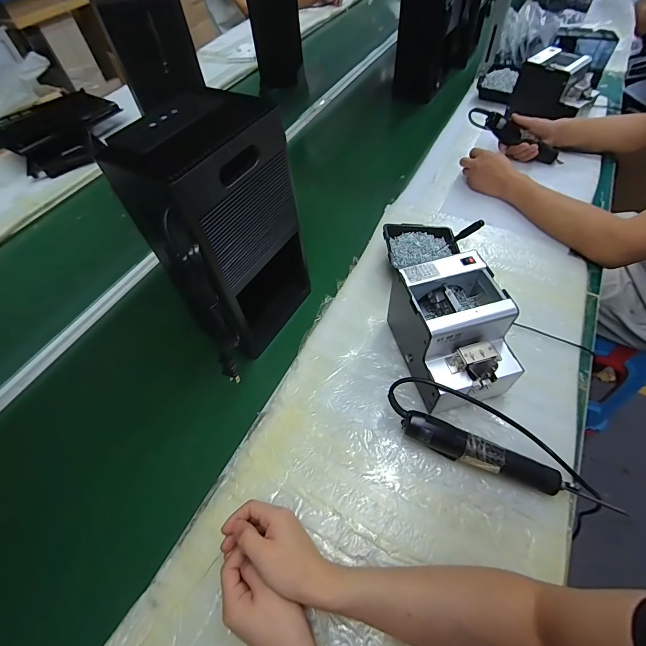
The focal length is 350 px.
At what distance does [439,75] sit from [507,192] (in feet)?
1.850

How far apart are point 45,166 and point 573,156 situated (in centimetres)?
147.0

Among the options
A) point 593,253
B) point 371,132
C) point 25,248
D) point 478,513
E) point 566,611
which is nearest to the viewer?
point 566,611

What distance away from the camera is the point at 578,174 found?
849 millimetres

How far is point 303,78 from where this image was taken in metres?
1.405

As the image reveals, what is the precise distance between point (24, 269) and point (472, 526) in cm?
105.8

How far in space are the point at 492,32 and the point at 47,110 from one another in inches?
58.01

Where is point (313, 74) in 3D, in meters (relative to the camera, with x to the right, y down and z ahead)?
(-0.058, -1.462, 2.045)

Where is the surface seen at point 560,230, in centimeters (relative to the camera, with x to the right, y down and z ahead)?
(48.0, -18.6, 70.2)

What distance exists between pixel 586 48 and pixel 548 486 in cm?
137.0

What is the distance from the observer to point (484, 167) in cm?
78.8

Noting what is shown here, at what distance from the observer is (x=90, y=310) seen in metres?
0.714

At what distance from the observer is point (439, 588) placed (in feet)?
1.192

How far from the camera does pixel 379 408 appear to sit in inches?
20.98

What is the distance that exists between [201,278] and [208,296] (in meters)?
0.024

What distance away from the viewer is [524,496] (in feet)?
1.470

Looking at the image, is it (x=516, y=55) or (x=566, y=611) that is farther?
(x=516, y=55)

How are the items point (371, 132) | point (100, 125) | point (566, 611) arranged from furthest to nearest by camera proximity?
point (371, 132) → point (100, 125) → point (566, 611)

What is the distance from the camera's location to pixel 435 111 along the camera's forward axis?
1.241 m

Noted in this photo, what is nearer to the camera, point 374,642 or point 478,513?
point 374,642

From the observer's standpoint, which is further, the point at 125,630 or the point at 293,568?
the point at 125,630

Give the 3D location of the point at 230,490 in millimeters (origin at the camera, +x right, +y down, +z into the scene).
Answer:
(-127, 231, 480)

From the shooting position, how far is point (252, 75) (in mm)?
1340
